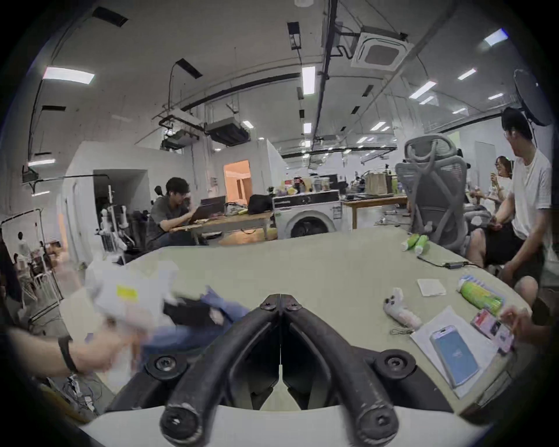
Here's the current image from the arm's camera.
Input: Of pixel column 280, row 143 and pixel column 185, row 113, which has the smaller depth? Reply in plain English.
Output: It's pixel column 185, row 113.
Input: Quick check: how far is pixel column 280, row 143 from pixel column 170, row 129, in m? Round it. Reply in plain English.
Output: It comes to 5.1 m.
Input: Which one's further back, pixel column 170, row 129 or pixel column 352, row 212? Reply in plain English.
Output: Pixel column 170, row 129 sits farther back.
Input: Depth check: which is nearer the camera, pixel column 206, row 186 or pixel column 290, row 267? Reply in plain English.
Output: Pixel column 290, row 267, by the look of it.
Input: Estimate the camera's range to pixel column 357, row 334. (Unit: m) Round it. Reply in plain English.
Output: Estimated at 0.3 m.
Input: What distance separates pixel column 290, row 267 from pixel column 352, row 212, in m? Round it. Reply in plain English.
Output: approx 1.0 m
